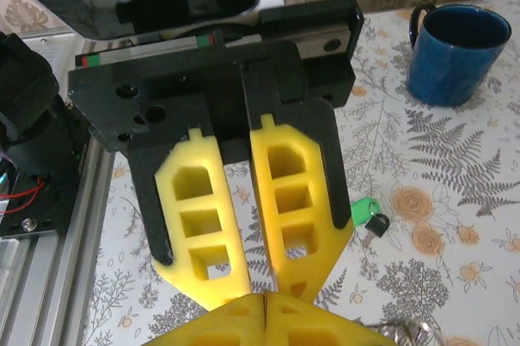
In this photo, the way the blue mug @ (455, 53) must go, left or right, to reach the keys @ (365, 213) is left.
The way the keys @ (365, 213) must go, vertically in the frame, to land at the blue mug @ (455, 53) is up.
